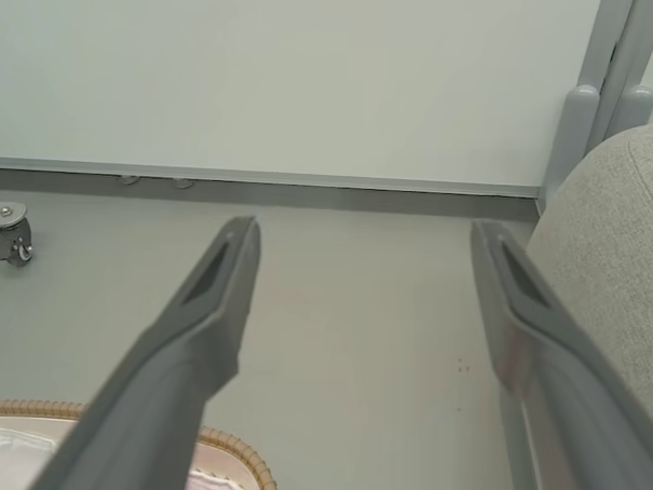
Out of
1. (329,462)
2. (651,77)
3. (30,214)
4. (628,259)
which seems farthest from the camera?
(30,214)

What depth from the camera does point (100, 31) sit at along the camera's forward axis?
634mm

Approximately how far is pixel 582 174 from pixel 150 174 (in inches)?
23.57

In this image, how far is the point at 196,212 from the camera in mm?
818

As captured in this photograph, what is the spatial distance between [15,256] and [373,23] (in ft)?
1.82

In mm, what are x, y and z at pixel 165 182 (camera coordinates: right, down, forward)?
(-263, -102, 873)

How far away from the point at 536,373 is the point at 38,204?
905mm

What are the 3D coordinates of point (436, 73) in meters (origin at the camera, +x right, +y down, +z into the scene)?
(0.135, -0.208, 0.624)

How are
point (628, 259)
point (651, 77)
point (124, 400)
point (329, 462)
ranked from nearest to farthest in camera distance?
point (124, 400), point (628, 259), point (329, 462), point (651, 77)

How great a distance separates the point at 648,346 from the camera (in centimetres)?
28.3

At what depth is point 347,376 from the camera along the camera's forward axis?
2.002 ft

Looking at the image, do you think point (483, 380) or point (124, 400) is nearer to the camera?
point (124, 400)

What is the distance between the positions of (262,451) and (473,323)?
0.941 feet

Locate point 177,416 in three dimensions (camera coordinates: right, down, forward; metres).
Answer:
(-0.020, 0.023, 0.076)

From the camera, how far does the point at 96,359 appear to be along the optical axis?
635mm

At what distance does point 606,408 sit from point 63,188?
93.4cm

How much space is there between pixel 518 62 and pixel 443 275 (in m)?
0.29

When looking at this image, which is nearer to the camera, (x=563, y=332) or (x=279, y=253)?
(x=563, y=332)

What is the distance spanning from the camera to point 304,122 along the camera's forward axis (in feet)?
2.27

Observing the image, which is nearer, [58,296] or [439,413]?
[439,413]

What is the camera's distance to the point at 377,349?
63.4cm

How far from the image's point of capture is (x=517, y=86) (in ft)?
2.04

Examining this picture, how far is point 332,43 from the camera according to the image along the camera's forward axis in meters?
0.61
